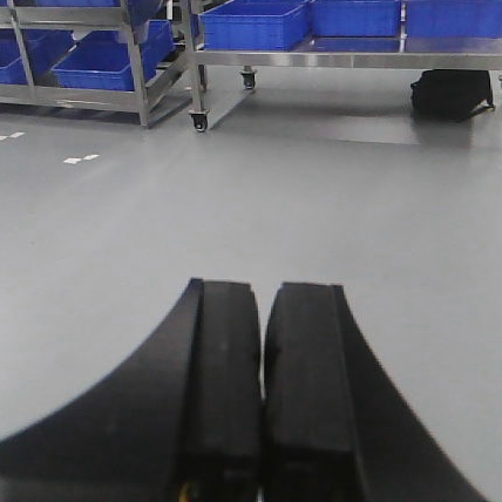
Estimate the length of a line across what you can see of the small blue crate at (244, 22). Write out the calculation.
True span: about 50.0 cm
Edges: (203, 22), (309, 22)
Span in pixels = 309 - 203 = 106 px
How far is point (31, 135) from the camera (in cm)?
281.7
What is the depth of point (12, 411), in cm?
129.0
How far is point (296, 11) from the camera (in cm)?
256.8
